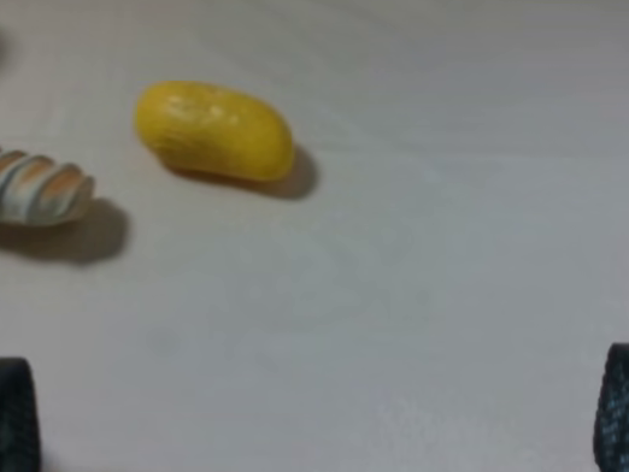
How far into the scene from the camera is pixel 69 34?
24.55 inches

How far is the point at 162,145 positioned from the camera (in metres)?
0.496

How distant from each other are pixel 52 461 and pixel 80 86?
309 mm

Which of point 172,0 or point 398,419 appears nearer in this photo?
point 398,419

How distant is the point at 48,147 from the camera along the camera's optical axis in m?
0.537

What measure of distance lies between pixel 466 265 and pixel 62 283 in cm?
25.5

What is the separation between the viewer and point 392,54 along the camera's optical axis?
601 millimetres

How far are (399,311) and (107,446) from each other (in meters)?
0.182

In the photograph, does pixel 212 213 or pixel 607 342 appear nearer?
pixel 607 342

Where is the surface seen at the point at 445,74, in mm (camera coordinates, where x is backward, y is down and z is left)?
(-585, -129, -104)

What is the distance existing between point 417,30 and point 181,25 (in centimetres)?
20.2

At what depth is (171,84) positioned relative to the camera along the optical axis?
49.8cm

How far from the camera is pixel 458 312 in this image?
0.445 m

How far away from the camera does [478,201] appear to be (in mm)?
500

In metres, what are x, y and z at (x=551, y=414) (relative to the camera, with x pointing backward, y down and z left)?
(-0.404, 0.096, -0.127)

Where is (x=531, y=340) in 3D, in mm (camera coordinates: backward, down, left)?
(-433, 60, -126)

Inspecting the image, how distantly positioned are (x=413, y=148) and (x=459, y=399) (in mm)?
196

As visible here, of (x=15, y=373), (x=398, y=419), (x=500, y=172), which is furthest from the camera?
(x=500, y=172)

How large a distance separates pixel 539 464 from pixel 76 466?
0.240m

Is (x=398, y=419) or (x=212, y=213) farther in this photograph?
(x=212, y=213)

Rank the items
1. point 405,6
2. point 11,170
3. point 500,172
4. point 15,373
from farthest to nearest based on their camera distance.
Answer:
point 405,6
point 500,172
point 11,170
point 15,373

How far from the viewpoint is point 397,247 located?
0.476 metres

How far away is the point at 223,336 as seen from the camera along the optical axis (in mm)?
435
